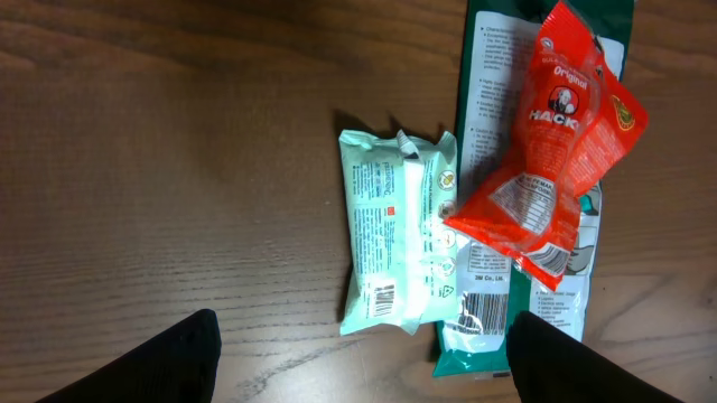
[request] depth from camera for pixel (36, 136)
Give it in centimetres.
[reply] Roughly 18.9 centimetres from the viewpoint.
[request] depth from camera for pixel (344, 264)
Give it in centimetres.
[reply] Roughly 24.6 centimetres from the viewpoint.
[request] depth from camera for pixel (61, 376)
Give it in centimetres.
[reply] Roughly 20.5 centimetres from the viewpoint.
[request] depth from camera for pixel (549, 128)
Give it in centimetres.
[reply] Roughly 21.2 centimetres from the viewpoint.
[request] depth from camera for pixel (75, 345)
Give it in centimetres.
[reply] Roughly 20.6 centimetres from the viewpoint.
